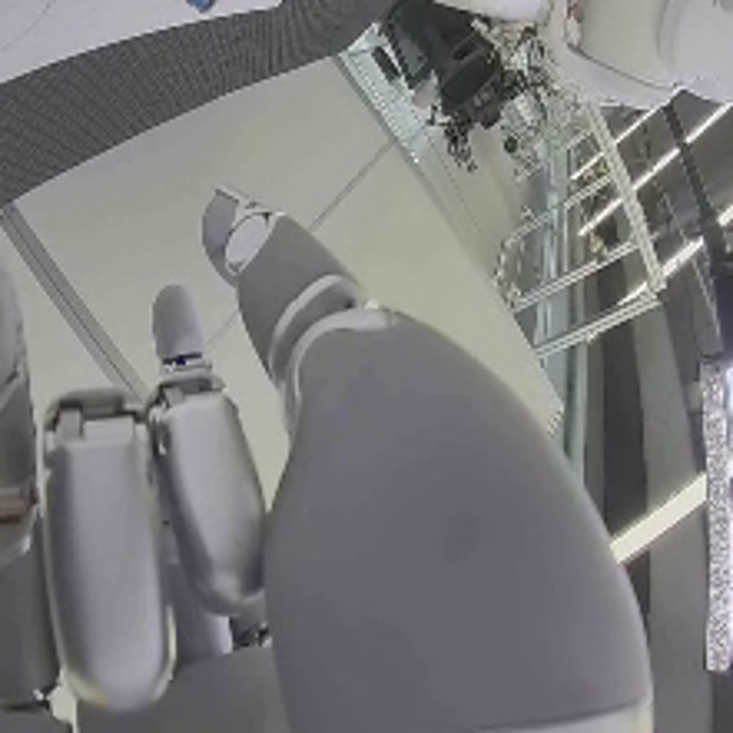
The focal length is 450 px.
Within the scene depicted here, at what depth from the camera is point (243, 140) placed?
3.996 feet

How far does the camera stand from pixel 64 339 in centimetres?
87.5

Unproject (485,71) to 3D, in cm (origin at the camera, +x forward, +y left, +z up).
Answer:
(189.0, -57.6, 109.0)

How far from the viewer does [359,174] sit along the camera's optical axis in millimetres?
1418

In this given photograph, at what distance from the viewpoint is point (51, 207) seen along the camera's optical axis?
2.892 ft

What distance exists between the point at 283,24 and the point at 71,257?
2.502 ft

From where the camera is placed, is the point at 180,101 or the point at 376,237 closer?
the point at 180,101

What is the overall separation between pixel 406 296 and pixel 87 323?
3.071 ft

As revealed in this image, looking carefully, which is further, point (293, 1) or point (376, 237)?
point (376, 237)

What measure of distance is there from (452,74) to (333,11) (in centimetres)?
158.6

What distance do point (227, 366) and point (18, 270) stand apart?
55.4cm

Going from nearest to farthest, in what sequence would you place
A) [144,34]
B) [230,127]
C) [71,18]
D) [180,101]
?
[71,18] < [144,34] < [180,101] < [230,127]

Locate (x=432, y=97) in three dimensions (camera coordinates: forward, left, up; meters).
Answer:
(2.113, -0.355, 1.083)

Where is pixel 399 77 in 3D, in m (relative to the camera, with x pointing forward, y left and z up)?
(2.033, -0.185, 1.130)

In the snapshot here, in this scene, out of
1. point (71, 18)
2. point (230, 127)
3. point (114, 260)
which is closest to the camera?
point (71, 18)

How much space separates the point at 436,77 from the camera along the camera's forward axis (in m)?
1.940

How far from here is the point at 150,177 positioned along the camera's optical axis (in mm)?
1053

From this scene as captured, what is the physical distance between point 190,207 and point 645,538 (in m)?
1.731

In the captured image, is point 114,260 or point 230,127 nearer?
point 114,260

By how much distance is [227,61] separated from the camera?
16.90 inches

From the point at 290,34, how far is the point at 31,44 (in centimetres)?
38.9

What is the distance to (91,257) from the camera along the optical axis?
0.937m

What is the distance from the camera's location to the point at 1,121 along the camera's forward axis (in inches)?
7.85
